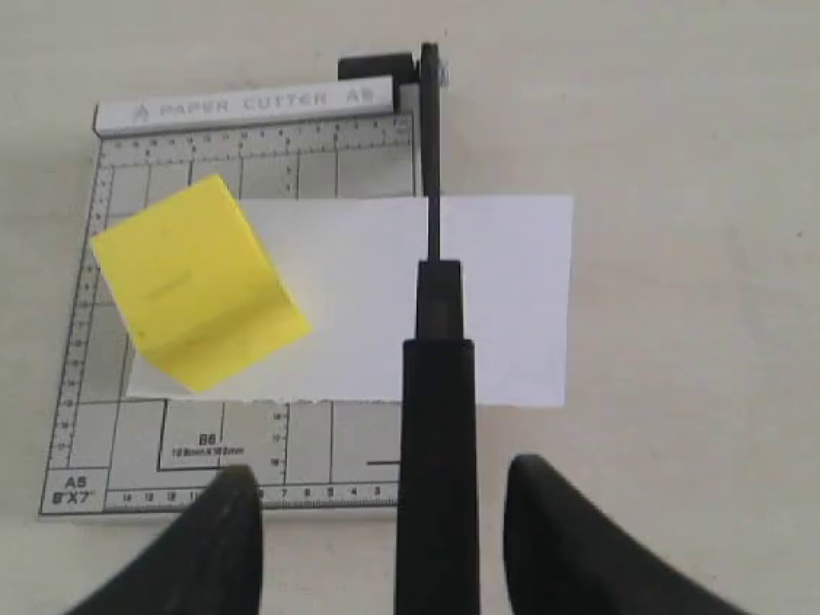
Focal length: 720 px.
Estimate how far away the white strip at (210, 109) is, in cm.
42.4
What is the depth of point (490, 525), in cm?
33.5
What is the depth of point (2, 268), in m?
0.434
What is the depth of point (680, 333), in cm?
35.9
